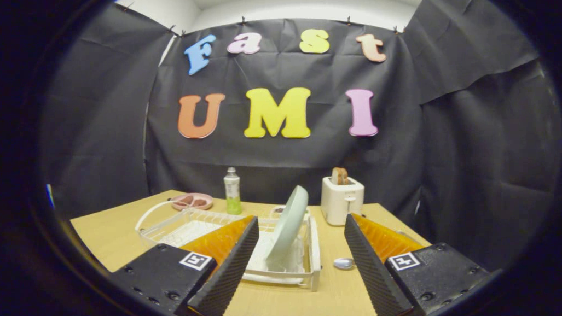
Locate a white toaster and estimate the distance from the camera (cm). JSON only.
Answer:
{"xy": [341, 200], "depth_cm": 53.6}

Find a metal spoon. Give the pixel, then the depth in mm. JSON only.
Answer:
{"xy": [343, 263], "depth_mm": 293}

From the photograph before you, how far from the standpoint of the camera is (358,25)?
75.1cm

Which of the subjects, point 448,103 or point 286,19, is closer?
point 448,103

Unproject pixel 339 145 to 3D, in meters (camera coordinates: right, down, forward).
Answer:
(0.290, -0.073, 0.853)

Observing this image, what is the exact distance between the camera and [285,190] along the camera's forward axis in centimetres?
89.7

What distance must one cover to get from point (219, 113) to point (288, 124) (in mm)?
384

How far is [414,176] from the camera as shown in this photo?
31.66 inches

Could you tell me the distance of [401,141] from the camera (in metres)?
0.811

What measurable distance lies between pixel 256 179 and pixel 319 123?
45.9 cm

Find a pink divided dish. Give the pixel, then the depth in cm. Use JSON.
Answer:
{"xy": [192, 201], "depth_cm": 71.4}

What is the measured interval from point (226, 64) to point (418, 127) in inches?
46.77

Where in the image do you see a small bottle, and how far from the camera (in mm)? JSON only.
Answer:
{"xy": [232, 191], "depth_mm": 654}

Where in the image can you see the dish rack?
(278, 270)

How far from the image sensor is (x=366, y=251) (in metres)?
0.081

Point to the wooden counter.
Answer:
(289, 303)

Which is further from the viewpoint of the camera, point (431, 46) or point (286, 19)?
point (286, 19)

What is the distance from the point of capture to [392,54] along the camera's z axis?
2.413ft

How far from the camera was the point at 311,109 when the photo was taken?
0.854m

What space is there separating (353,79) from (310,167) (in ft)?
1.965

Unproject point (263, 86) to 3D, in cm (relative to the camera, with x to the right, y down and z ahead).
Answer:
(-10.2, -42.9, 85.4)

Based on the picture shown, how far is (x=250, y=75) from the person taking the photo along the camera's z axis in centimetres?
84.8

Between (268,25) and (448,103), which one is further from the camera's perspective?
(268,25)
